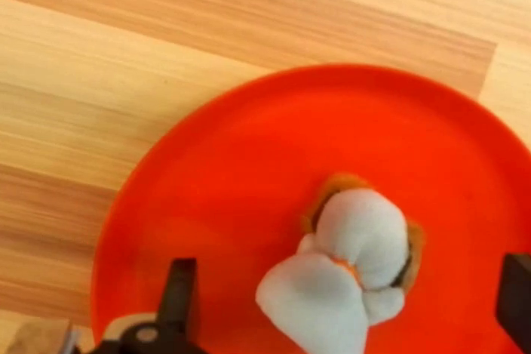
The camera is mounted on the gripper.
To grasp the toy at (313, 309), the gripper must open about 59mm.
The plate at (212, 176) has a depth from the camera of 216mm.
